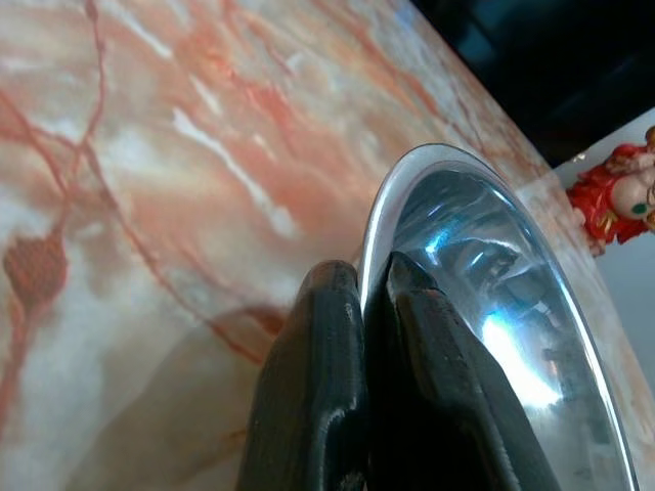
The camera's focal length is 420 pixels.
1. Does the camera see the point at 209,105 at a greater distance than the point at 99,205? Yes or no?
yes
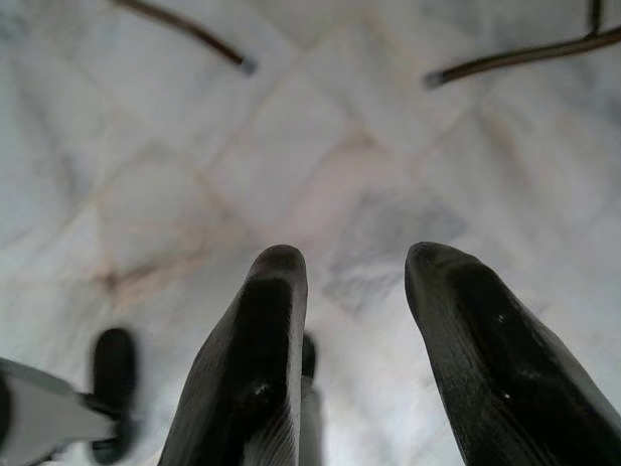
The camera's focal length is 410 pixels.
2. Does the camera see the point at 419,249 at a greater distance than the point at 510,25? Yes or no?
no
